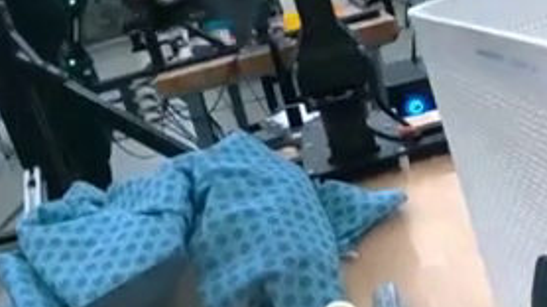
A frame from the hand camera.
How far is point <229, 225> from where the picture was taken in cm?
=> 50.9 cm
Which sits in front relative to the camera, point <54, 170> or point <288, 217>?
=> point <288, 217>
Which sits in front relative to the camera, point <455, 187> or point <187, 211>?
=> point <187, 211>
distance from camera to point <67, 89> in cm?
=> 75.2 cm
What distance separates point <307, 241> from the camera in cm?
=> 49.9 cm
